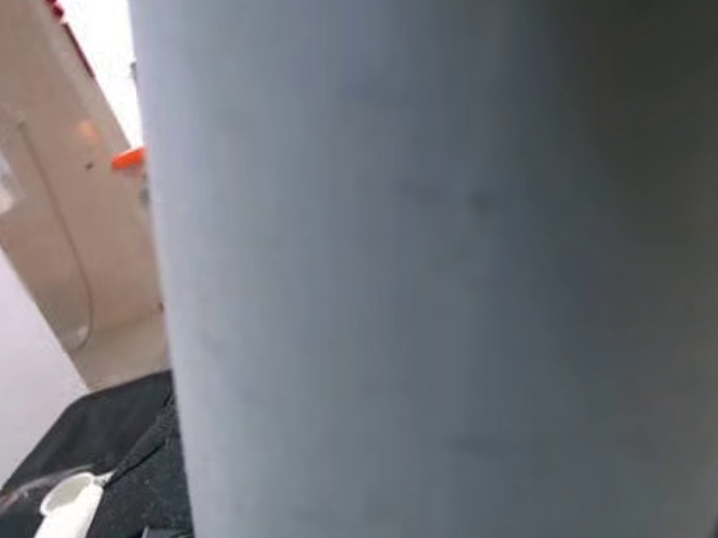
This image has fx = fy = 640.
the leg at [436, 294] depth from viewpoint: 4 cm
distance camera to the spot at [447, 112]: 4 cm
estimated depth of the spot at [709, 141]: 4 cm
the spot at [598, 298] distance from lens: 4 cm
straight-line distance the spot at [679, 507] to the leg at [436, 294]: 3 cm
